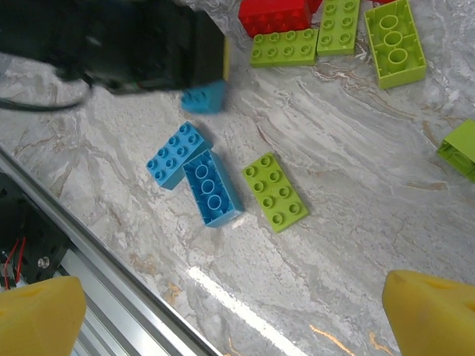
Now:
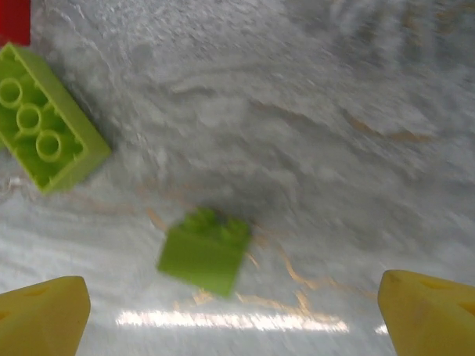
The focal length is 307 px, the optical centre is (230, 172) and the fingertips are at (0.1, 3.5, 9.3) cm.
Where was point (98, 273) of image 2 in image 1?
[365, 144]
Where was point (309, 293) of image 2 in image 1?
out of view
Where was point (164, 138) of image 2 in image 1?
[463, 85]
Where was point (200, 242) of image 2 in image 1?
out of view
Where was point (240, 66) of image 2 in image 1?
out of view
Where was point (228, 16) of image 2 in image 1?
out of view
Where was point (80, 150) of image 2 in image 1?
[421, 64]
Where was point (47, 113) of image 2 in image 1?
[406, 39]
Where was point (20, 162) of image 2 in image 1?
[375, 57]
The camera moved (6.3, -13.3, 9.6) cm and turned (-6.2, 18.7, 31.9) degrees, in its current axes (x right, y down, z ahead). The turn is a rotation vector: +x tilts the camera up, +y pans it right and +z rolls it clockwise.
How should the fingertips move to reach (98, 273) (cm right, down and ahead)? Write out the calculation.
In image 1: (365, 144)
Lens distortion: small
Without the rotation = (365, 144) rotated by (6.2, -18.7, -31.9) degrees = (222, 77)
Disparity in y = 77 − 273 = -196 px
Pixels from centre = 77 − 172 = -95 px
Depth = (focal length × move down − pixels from centre × move ahead) / disparity = (307 × (-13.3) − (-95) × 9.6) / (-196) = (-4083.1 − (-912)) / (-196) = -3171.1 / (-196) = 16.2 cm
Right of the camera = (x − centre x) × depth / focal length = (98 − 230) × 16.2 / 307 = -7.0 cm
Down from the camera = (y − centre y) × depth / focal length = (273 − 172) × 16.2 / 307 = 5.3 cm
Offset = (right, down, depth) − fingertips = (-7.0, 5.3, 16.2) − (0.1, 3.5, 9.3) = (-7.1, 1.8, 6.9) cm
Between the fingers? no
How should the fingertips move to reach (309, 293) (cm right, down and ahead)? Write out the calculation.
In image 1: out of view, so can't triangulate
Depth ≈ 14.1 cm
Right of the camera = (x − centre x) × depth / focal length = (309 − 230) × 14.1 / 307 = 3.6 cm
Down from the camera = (y − centre y) × depth / focal length = (293 − 172) × 14.1 / 307 = 5.6 cm
Offset = (right, down, depth) − fingertips = (3.6, 5.6, 14.1) − (0.1, 3.5, 9.3) = (3.5, 2.1, 4.8) cm
Between the fingers? no
